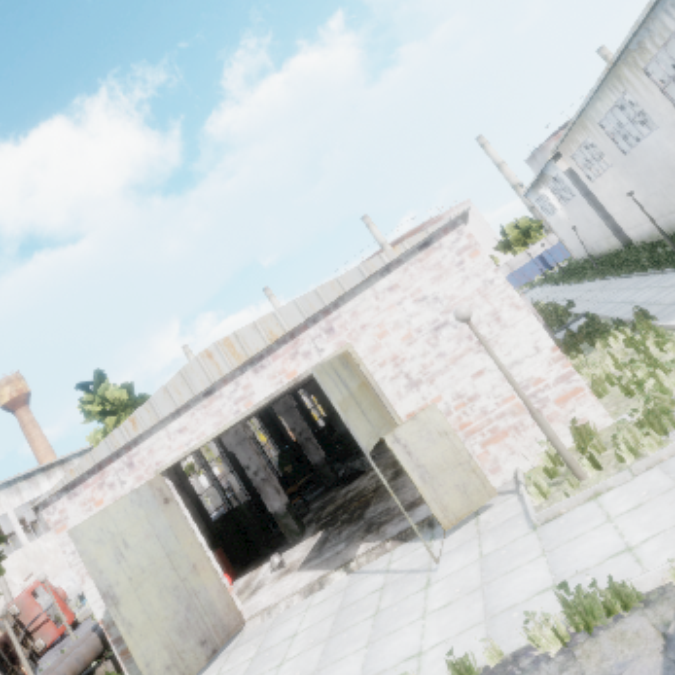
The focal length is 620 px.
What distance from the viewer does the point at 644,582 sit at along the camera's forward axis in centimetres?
746

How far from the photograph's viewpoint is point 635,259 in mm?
34654

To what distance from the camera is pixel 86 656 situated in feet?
55.5

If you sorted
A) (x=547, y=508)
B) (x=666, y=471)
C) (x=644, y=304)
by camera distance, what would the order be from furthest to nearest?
1. (x=644, y=304)
2. (x=547, y=508)
3. (x=666, y=471)

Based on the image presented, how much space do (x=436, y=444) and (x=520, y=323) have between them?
9.97 feet

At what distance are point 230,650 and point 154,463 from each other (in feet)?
14.2

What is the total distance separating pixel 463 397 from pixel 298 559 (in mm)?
7154

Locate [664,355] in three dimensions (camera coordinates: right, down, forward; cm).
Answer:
(729, 28, 1561)

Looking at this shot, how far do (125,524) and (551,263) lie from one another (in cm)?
7210

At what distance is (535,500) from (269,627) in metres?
6.34

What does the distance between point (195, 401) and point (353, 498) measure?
7.99 m

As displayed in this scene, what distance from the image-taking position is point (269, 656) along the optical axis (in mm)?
12243

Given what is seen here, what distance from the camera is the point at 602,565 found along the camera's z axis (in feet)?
27.9

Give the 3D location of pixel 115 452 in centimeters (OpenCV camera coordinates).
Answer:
(-559, 281, 1520)

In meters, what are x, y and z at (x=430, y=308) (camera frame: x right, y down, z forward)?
(1.87, -0.69, 13.65)

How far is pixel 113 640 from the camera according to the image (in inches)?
611

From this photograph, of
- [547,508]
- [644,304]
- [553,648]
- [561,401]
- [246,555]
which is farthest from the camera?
[644,304]

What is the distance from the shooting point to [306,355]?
1419 cm

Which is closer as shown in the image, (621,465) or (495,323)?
(621,465)

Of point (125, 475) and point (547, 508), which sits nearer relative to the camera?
point (547, 508)

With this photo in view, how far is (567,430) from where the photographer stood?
13.4 m

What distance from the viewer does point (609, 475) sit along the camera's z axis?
1094cm
